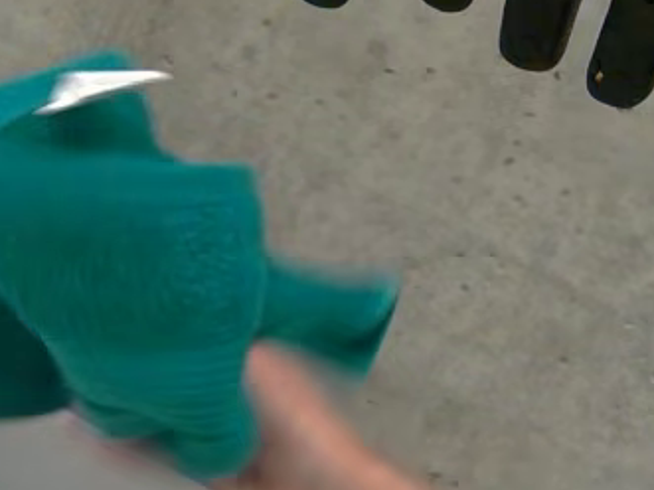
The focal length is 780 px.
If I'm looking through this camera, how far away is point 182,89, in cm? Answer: 66.1
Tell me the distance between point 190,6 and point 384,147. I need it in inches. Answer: 7.9
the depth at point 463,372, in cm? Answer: 65.2
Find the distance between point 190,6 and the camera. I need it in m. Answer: 0.656
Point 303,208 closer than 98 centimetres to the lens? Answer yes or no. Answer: Yes
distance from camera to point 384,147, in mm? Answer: 647
